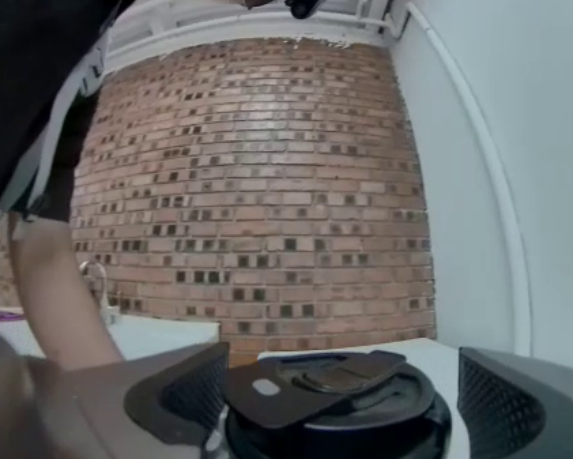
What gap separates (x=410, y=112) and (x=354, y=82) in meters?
0.338

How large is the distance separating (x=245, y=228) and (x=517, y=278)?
85.3 centimetres

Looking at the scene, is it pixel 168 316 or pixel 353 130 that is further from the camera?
pixel 353 130

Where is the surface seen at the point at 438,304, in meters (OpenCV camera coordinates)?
(0.570, 0.284, 0.610)

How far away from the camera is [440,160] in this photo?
2.058 feet

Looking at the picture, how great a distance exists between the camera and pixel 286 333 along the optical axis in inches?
26.93

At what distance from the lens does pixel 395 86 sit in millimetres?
925

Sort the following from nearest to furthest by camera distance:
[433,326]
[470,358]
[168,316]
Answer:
[470,358], [433,326], [168,316]

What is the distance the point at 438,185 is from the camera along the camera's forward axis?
2.107 ft

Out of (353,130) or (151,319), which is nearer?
(151,319)

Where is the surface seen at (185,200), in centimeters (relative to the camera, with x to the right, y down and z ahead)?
(-41.7, -12.0, 85.4)

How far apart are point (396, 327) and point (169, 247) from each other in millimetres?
936

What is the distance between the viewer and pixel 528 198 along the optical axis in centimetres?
26.4

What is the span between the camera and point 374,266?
70.2 centimetres

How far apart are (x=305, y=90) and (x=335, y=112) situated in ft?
0.672

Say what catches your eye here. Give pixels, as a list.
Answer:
- lid (340, 425)

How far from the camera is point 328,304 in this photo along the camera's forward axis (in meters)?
0.690

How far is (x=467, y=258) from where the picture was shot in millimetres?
478
